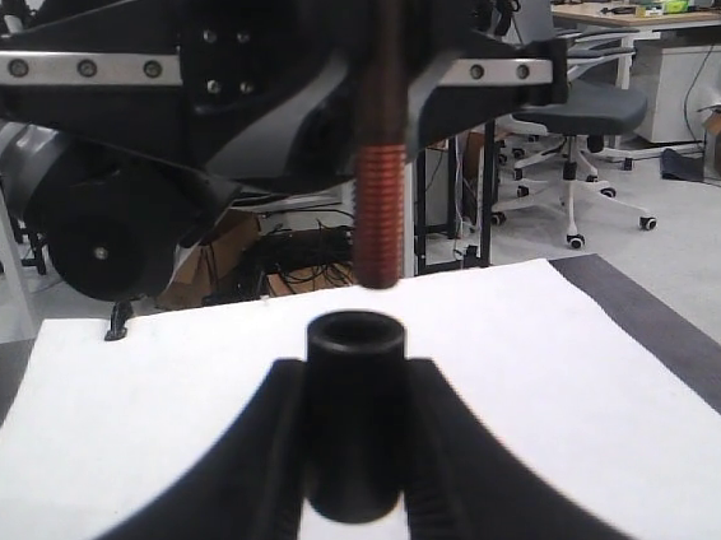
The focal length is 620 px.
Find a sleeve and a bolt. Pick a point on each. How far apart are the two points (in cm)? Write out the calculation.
Sleeve: at (354, 423), depth ≈ 10.3 cm
Bolt: at (377, 210), depth ≈ 11.6 cm
Gap across the image ≈ 3.6 cm
Depth gap = 11.6 - 10.3 = 1.3 cm
Distance = sqrt(gap across the image^2 + depth gap^2) = sqrt(3.6^2 + 1.3^2) = 3.8 cm
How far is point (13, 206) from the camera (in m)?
0.27
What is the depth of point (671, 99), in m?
3.35
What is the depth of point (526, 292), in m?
0.72
